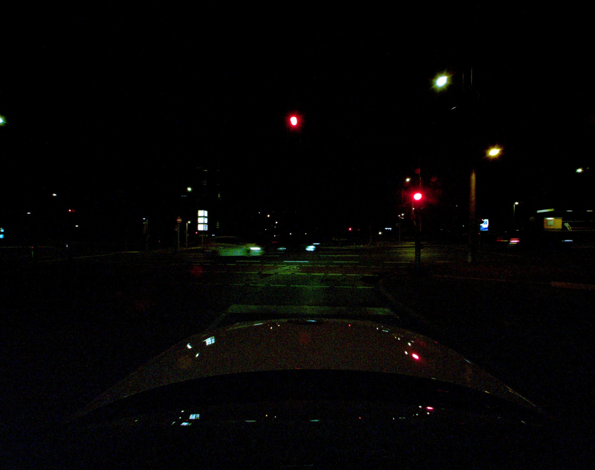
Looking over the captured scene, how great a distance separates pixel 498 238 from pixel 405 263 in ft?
38.6

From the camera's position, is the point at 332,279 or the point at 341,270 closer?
the point at 332,279

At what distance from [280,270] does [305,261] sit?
11.7 feet

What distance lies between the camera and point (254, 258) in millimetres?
15276

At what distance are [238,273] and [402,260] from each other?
9.88 m

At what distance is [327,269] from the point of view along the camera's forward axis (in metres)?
10.1

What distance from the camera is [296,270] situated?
9.85 meters

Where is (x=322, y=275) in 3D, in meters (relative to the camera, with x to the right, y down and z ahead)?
(0.81, 1.61, 8.75)

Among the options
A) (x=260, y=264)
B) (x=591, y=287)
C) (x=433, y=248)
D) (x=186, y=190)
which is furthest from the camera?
(x=186, y=190)

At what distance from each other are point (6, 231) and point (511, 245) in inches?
3902

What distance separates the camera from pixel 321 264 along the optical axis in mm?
12137

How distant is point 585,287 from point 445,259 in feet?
27.8

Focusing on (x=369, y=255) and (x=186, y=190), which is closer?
(x=369, y=255)

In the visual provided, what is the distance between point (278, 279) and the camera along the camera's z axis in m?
7.89

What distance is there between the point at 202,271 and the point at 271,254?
900 cm

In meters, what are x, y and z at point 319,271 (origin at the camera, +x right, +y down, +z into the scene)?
(0.79, 1.63, 9.71)

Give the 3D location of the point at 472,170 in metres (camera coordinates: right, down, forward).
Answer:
(8.71, -3.16, 11.32)

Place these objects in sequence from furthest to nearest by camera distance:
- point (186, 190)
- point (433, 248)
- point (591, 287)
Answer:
1. point (186, 190)
2. point (433, 248)
3. point (591, 287)

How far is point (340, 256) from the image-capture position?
1623 cm

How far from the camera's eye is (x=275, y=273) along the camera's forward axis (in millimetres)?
9147

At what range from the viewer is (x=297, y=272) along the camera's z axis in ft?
31.1

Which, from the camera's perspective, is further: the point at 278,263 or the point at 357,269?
the point at 278,263

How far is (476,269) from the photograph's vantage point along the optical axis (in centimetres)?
895
